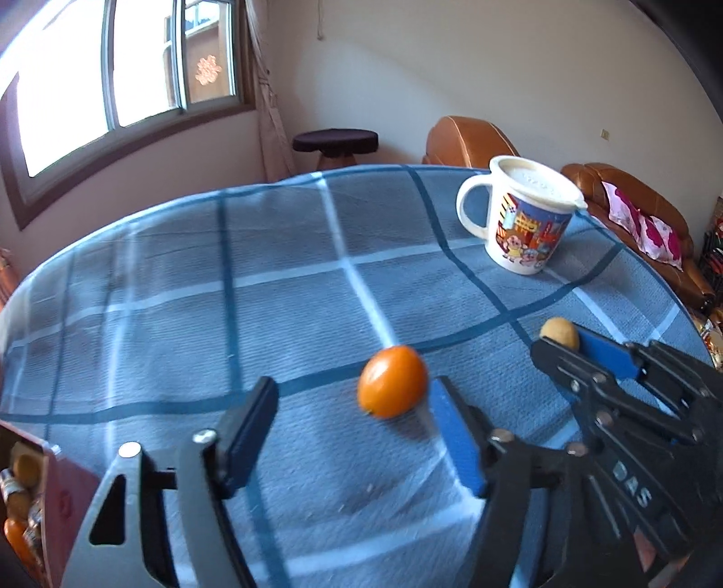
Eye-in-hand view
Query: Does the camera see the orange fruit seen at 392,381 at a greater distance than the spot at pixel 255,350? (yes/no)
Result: no
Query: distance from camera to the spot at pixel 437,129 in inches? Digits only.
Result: 50.2
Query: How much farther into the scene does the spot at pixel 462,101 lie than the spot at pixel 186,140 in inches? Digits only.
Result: 18.1
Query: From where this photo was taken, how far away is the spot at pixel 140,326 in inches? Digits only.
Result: 7.0
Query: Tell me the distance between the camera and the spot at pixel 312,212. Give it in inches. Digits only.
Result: 9.8
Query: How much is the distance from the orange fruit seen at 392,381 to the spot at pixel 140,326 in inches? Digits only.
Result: 7.9
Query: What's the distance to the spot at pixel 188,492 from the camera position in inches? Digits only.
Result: 1.9
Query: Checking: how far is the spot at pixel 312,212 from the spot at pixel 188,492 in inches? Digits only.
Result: 9.5
